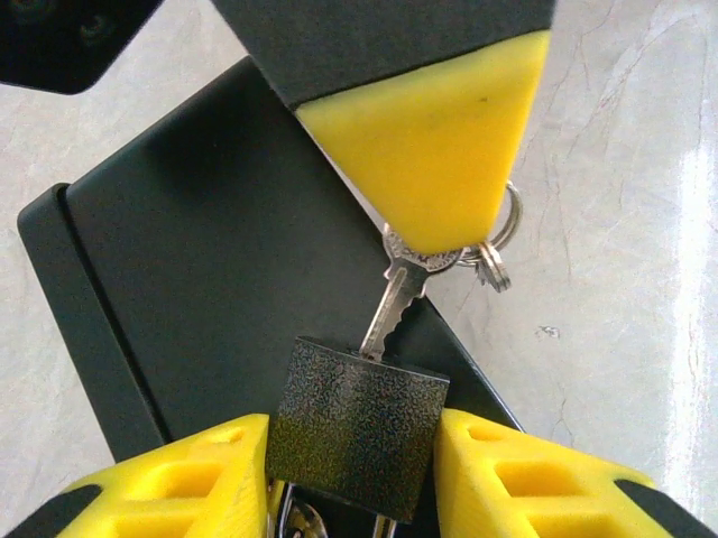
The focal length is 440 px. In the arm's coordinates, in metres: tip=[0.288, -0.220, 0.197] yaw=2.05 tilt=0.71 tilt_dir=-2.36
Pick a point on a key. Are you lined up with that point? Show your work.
Key: pixel (395, 300)
Going straight down, the gripper lands at: (356, 437)
Gap right in the picture ≈ 0.009 m
Gap up in the picture ≈ 0.029 m
Picture right, in the arm's axes = (cos(yaw), sin(yaw)) = (cos(2.05), sin(2.05)) = (-0.461, 0.887)
Picture up, in the arm's axes = (-sin(yaw), cos(yaw)) = (-0.887, -0.461)
Move = gap right × picture right + gap up × picture up = 0.009 × (-0.461, 0.887) + 0.029 × (-0.887, -0.461) = (-0.030, -0.005) m
Target = tip + move = (0.288, -0.220) + (-0.030, -0.005) = (0.258, -0.225) m
Distance to move = √((-0.030)² + (-0.005)²) = 0.030 m
Lined up (within 0.02 m)? 0.030 ≥ 0.02, so no
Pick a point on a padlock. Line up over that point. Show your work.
Padlock: pixel (357, 426)
Going straight down, the gripper lands at: (356, 437)
Gap right in the picture ≈ 0.003 m
Gap up in the picture ≈ 0.004 m
Picture right, in the arm's axes = (cos(yaw), sin(yaw)) = (cos(2.05), sin(2.05)) = (-0.461, 0.887)
Picture up, in the arm's axes = (-sin(yaw), cos(yaw)) = (-0.887, -0.461)
Move = gap right × picture right + gap up × picture up = 0.003 × (-0.461, 0.887) + 0.004 × (-0.887, -0.461) = (-0.005, 0.001) m
Target = tip + move = (0.288, -0.220) + (-0.005, 0.001) = (0.283, -0.219) m
Distance to move = √((-0.005)² + 0.001²) = 0.005 m
Lined up before moving (within 0.02 m)? 0.005 < 0.02, so yes
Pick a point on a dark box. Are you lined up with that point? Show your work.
Dark box: pixel (203, 281)
Going straight down, the gripper lands at: (356, 437)
Gap right in the picture ≈ -0.040 m
Gap up in the picture ≈ 0.036 m
Picture right, in the arm's axes = (cos(yaw), sin(yaw)) = (cos(2.05), sin(2.05)) = (-0.461, 0.887)
Picture up, in the arm's axes = (-sin(yaw), cos(yaw)) = (-0.887, -0.461)
Move = gap right × picture right + gap up × picture up = -0.040 × (-0.461, 0.887) + 0.036 × (-0.887, -0.461) = (-0.013, -0.052) m
Target = tip + move = (0.288, -0.220) + (-0.013, -0.052) = (0.275, -0.272) m
Distance to move = √((-0.013)² + (-0.052)²) = 0.054 m
Lined up (within 0.02 m)? 0.054 ≥ 0.02, so no
